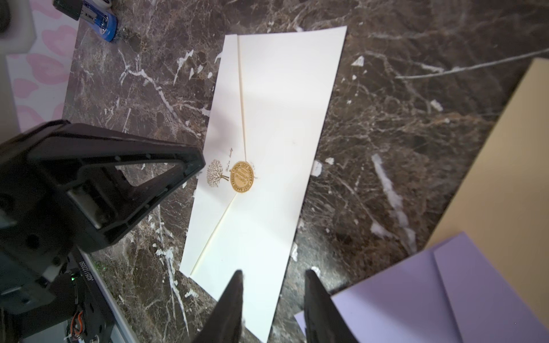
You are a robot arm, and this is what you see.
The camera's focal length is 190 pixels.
the round seal sticker at <241, 172> forward distance from tips along the approach axis (centimeters): 9
the round seal sticker at <241, 172> lateral position vs fingertips (centimeters; positive means left): 3
the lilac envelope at <441, 297> relative to gripper (centimeters; count left and down and forward as positive): [-9, 1, 0]
Up/down to aim the fingers at the round seal sticker at <241, 172> (camera frame): up
